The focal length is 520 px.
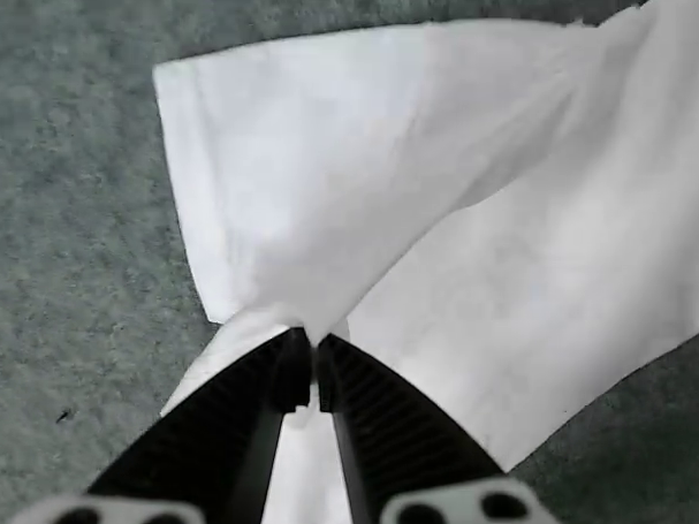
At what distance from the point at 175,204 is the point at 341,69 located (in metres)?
0.091

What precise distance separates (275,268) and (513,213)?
0.096m

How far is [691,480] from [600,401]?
0.056 metres

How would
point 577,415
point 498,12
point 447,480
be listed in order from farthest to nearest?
point 577,415
point 498,12
point 447,480

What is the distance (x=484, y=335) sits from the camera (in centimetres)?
21.3

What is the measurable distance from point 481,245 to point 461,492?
142 millimetres

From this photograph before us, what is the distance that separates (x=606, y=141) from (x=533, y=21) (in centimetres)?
5.1

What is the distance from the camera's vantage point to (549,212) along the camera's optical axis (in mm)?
203

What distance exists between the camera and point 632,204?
0.198 metres

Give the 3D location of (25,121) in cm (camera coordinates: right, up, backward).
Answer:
(-14.0, 6.1, -22.2)

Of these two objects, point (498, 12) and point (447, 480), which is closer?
point (447, 480)

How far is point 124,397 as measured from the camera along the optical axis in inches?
9.80

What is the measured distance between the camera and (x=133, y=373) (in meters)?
0.246

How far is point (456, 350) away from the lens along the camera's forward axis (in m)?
0.215

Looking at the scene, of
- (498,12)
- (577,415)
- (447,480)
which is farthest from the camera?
(577,415)

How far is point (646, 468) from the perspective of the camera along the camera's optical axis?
23.3 cm

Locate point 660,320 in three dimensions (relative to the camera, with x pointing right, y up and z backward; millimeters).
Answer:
(120, -23, -207)

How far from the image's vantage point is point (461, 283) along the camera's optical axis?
0.211 metres

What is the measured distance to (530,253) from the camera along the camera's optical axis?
0.207 m

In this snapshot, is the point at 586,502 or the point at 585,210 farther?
the point at 586,502

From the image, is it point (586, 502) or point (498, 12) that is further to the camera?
point (586, 502)

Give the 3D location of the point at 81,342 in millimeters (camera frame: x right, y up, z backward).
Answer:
(-127, -38, -244)

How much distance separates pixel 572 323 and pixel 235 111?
0.157 metres
